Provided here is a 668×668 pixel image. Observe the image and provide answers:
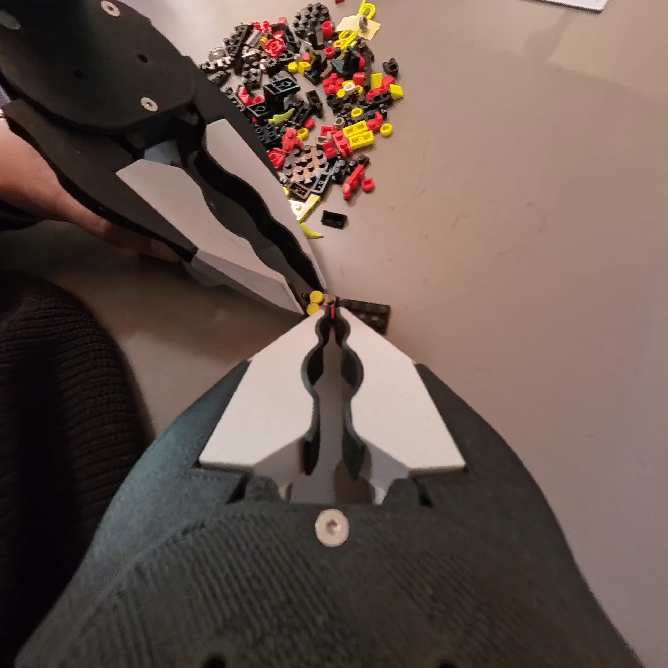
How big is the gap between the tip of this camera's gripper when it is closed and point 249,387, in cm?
7.9

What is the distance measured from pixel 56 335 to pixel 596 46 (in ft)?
1.26

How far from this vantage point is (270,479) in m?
0.06

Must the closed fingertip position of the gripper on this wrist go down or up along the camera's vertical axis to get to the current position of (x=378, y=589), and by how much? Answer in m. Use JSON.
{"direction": "down", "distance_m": 0.054}

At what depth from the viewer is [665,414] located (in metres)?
0.13

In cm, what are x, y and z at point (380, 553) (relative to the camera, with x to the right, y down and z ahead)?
(0.8, 3.7, 4.7)

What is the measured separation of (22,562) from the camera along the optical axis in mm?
124

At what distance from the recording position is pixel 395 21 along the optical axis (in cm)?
21.6

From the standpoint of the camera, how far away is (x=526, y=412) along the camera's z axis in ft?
0.46

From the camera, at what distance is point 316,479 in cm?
15.4

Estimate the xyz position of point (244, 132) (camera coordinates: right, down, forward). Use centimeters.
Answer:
(-4.8, -10.8, 15.0)

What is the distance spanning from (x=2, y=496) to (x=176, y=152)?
0.594 feet

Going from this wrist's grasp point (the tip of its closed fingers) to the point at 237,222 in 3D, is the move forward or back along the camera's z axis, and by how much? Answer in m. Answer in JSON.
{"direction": "forward", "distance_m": 0.019}

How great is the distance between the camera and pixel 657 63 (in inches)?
6.50

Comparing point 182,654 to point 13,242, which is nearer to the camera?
point 182,654

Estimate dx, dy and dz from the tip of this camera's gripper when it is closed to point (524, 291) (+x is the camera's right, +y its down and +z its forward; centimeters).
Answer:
(10.4, -0.9, 0.0)

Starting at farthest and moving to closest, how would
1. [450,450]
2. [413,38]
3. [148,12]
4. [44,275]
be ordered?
[148,12]
[44,275]
[413,38]
[450,450]

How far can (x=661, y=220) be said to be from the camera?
14.6 cm

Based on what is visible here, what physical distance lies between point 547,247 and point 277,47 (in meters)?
0.26

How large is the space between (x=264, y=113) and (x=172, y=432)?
235 millimetres

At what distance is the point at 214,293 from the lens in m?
0.20

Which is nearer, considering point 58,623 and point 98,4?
point 58,623

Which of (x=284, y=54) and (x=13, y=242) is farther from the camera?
(x=13, y=242)

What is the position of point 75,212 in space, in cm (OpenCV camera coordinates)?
(-13.3, -6.2, 14.4)

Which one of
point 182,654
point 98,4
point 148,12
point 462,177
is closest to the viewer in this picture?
point 182,654

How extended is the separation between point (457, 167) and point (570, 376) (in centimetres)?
13.8

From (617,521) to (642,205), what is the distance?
0.16 metres
